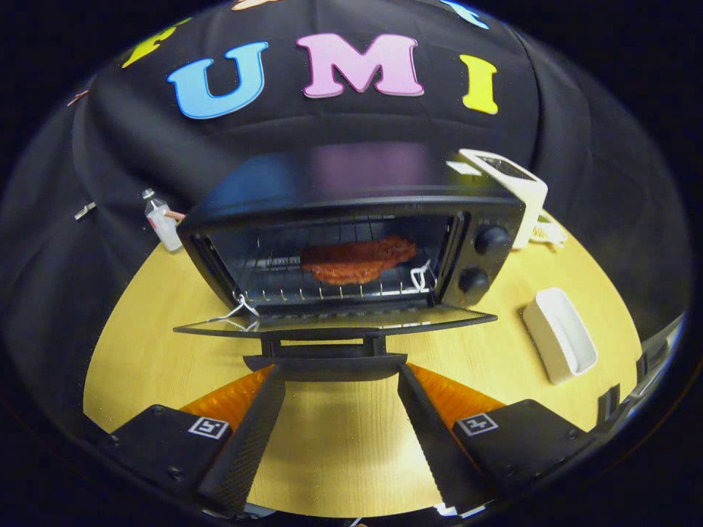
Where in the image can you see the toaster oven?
(350,252)

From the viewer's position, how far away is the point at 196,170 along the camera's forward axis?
24.30 inches

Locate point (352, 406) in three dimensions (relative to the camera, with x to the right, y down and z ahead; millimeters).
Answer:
(3, 164, 200)

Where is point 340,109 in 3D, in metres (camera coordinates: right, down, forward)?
(-0.024, -0.536, 0.582)

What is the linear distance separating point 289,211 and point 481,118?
877mm

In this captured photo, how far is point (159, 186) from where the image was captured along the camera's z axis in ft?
1.981

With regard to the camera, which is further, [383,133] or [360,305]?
[383,133]

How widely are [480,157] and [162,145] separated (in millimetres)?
919

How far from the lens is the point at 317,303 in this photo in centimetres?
26.5

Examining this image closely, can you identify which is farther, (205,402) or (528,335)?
(528,335)

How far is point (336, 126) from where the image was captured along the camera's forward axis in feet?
2.031

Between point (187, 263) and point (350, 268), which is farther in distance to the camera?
point (187, 263)

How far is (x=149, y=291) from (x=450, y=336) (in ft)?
1.743

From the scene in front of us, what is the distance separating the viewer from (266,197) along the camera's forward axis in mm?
183

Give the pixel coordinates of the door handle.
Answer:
(326, 360)

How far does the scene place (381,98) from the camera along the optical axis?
1.850 ft

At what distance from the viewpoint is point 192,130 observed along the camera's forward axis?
1.710ft

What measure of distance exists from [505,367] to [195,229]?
0.356 meters

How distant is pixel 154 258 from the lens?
17.43 inches
